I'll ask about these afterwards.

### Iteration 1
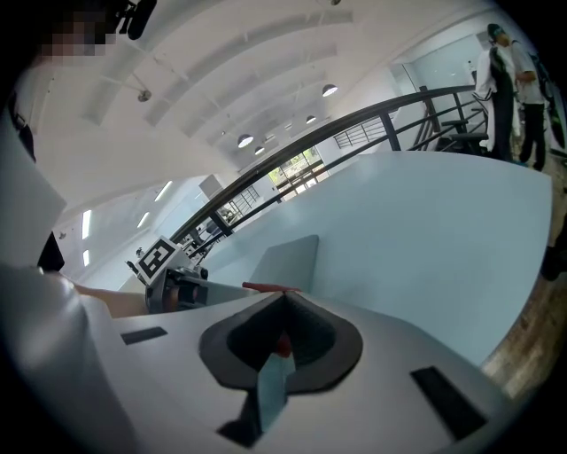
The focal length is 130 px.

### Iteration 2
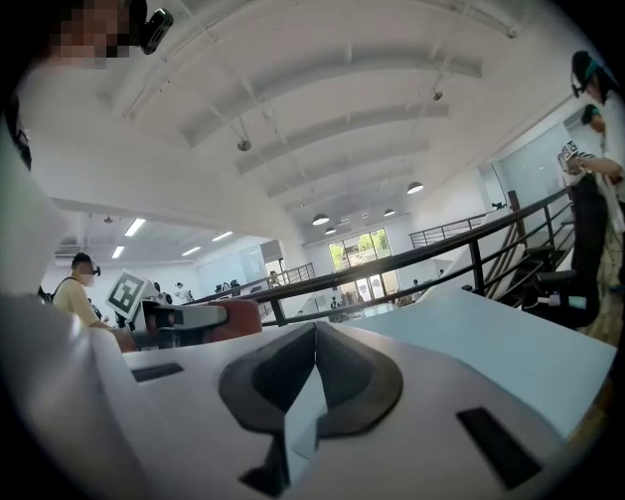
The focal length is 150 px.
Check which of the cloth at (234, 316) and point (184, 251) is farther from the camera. point (184, 251)
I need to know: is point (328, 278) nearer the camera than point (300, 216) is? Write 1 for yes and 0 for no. 1
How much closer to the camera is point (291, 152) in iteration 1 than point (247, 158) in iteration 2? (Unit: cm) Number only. 229.9
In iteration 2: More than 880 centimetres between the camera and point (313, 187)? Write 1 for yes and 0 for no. 0
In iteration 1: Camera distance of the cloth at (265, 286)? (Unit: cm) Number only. 14.9
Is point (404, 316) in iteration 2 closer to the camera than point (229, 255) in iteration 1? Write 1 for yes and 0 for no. 0
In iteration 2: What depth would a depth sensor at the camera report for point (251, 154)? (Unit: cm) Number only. 296.8
